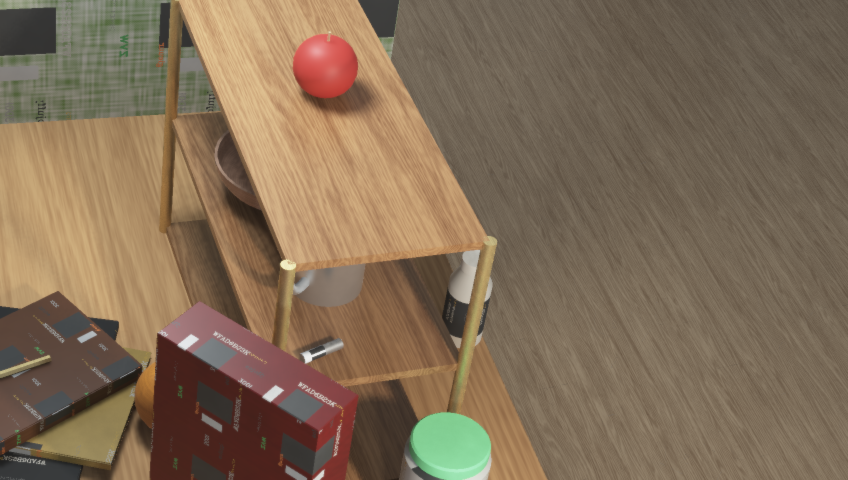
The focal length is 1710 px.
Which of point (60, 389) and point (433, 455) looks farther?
point (60, 389)

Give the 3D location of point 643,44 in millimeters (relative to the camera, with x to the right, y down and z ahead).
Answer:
(472, -420, 3676)

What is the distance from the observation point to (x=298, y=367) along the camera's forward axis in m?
1.44

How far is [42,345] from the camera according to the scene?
1.75m

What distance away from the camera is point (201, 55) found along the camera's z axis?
66.96 inches

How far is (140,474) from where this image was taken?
5.533 ft

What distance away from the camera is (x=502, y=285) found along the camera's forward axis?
118.17 inches

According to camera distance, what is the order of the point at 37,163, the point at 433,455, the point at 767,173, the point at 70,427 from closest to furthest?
the point at 433,455, the point at 70,427, the point at 37,163, the point at 767,173

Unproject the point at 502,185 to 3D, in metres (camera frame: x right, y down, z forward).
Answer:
(0.148, -0.103, 3.224)

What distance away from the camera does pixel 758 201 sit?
3.30 meters

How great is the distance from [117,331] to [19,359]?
0.431ft

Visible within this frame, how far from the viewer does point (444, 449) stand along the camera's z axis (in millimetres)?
1600

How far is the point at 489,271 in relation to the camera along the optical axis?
1556 millimetres

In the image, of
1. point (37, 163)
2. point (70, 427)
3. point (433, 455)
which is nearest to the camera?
point (433, 455)

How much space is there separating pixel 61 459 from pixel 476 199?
5.256ft

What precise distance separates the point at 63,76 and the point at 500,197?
1274 mm

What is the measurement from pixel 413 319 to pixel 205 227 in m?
0.40

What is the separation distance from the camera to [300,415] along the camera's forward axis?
1.39m

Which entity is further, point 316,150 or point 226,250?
point 226,250

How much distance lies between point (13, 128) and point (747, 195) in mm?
1664

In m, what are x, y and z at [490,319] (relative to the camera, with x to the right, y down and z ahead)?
(0.114, 0.136, 2.928)

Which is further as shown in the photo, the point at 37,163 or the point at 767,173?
the point at 767,173

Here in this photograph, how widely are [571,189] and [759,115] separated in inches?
20.67
